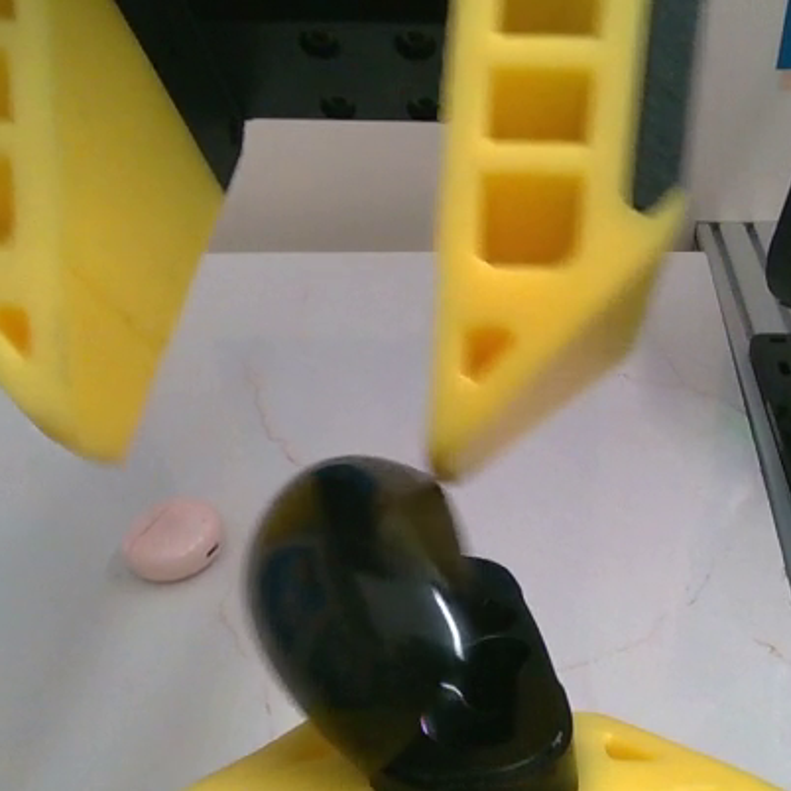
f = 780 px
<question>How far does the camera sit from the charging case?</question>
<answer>381mm</answer>
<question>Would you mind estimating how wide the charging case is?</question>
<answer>47mm</answer>
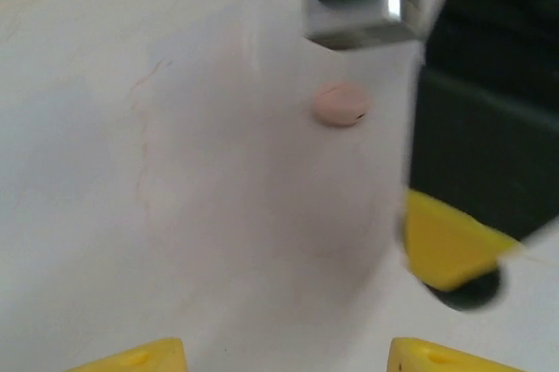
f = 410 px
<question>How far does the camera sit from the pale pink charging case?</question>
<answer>342mm</answer>
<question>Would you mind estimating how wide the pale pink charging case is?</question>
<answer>49mm</answer>
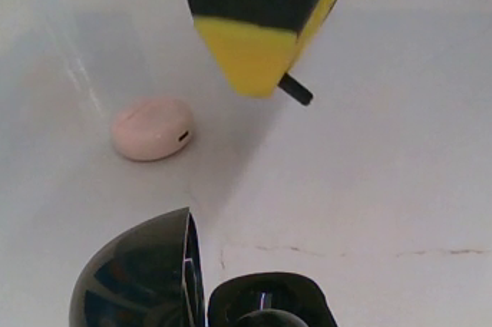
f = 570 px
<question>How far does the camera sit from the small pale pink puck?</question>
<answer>322mm</answer>
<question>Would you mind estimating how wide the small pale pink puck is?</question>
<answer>48mm</answer>
